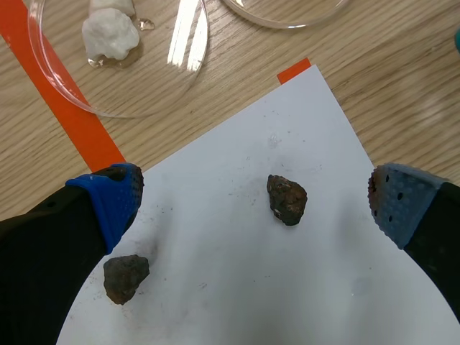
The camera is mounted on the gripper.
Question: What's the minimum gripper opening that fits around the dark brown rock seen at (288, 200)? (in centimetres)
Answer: 1.8 cm.

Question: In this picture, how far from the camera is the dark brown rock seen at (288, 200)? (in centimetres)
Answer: 13.7 cm.

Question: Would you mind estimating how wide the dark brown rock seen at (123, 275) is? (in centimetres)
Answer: 2.0 cm.

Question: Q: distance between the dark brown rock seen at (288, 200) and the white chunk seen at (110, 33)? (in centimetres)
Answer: 12.0 cm.

